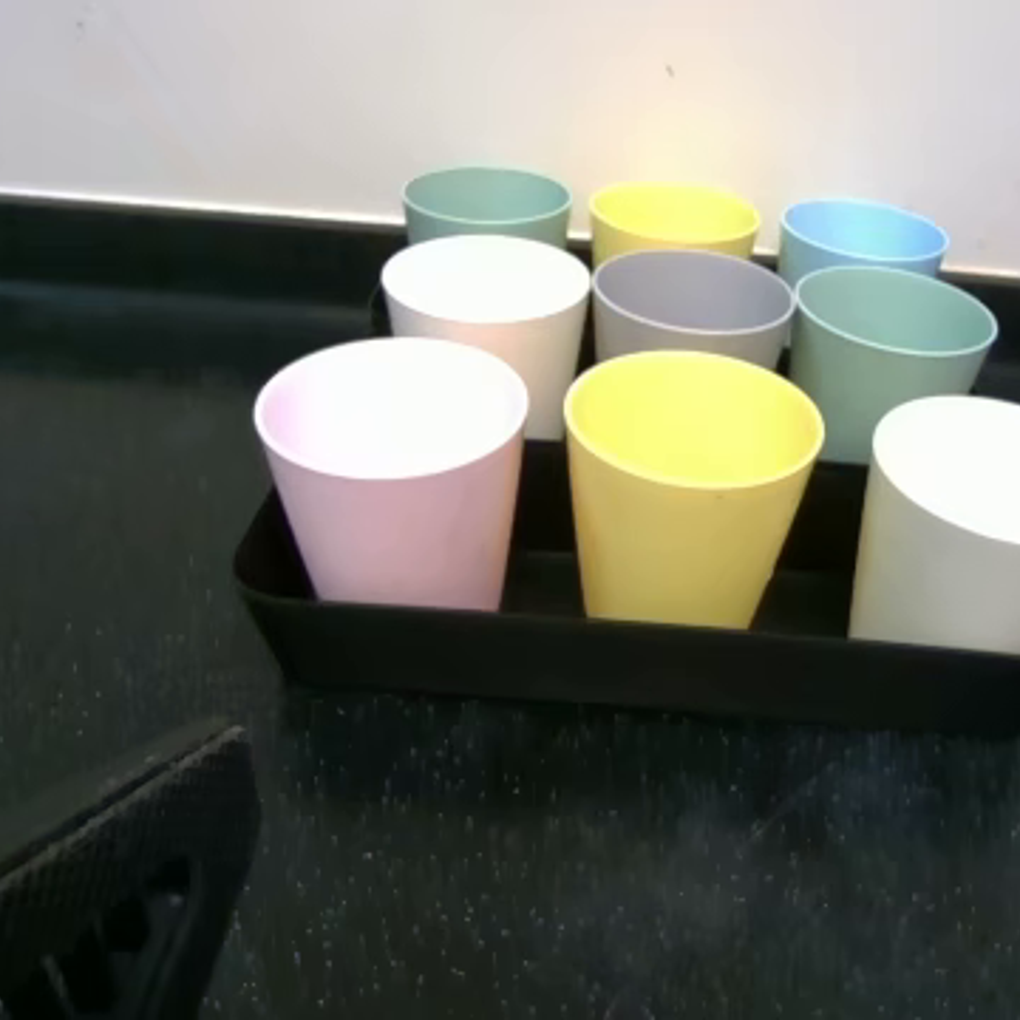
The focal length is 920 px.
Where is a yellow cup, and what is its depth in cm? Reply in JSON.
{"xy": [698, 429], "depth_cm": 30.7}
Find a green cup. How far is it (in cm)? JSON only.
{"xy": [466, 188], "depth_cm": 44.0}
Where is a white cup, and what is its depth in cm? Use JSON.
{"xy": [998, 491], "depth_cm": 29.6}
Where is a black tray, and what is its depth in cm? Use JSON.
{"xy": [780, 670], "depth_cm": 27.7}
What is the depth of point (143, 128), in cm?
45.9
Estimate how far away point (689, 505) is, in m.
0.248
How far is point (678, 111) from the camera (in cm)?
45.5
